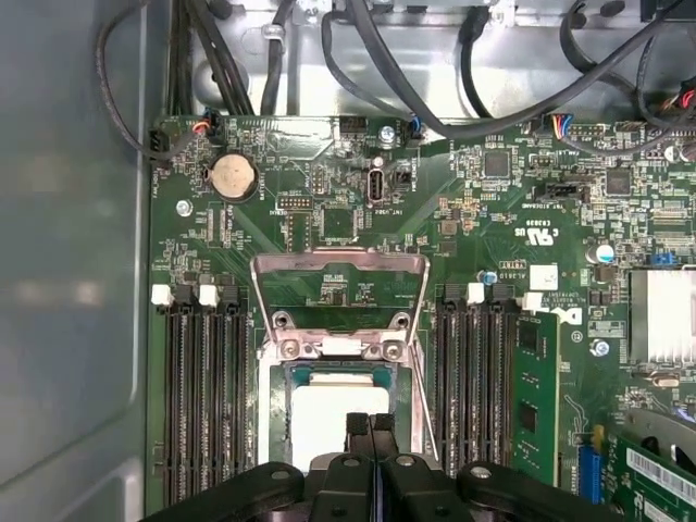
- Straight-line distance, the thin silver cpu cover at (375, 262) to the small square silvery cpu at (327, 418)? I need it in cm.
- About 7.3 cm.
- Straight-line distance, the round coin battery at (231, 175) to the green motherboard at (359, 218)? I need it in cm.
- About 6.1 cm.
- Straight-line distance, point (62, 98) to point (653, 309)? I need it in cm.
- About 24.7 cm.
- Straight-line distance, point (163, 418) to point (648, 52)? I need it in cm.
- About 27.7 cm.
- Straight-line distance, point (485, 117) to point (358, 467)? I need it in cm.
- About 16.7 cm.
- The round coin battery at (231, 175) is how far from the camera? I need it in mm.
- About 195 mm.
